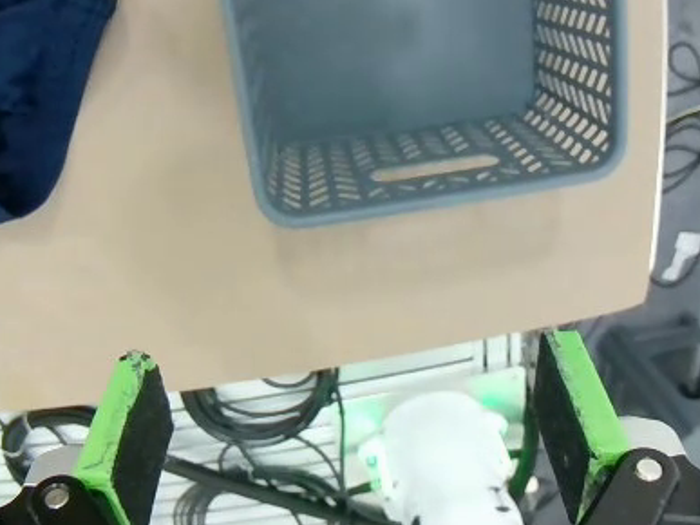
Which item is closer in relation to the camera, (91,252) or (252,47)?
(252,47)

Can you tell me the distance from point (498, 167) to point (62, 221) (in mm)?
326

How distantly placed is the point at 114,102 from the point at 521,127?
29.2 cm

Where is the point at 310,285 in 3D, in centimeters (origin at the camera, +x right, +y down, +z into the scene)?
(-3.2, 1.8, 53.1)

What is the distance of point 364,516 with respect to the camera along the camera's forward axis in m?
0.838

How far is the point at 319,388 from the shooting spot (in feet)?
2.480

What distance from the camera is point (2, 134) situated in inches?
16.92

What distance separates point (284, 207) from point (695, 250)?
1.637 meters

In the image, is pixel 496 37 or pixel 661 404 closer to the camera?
pixel 496 37

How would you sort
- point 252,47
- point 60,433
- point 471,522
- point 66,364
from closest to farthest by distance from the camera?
1. point 252,47
2. point 66,364
3. point 471,522
4. point 60,433

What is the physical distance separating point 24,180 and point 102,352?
0.547ft

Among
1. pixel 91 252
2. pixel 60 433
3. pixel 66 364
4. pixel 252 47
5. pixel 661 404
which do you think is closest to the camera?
pixel 252 47

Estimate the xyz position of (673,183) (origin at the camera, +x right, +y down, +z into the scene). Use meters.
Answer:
(0.843, -0.196, 1.573)

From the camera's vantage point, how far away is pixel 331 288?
21.05 inches

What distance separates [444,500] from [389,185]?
40.5 cm

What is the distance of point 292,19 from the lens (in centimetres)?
43.2

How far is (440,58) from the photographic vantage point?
45.7 centimetres

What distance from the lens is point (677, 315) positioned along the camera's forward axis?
5.779 ft

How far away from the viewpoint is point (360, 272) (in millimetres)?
531

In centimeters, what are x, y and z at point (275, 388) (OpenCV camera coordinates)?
(-8.5, 14.4, 74.5)

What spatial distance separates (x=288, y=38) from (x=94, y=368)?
323 mm

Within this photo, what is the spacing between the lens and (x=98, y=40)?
0.406 m

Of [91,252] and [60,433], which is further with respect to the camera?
[60,433]
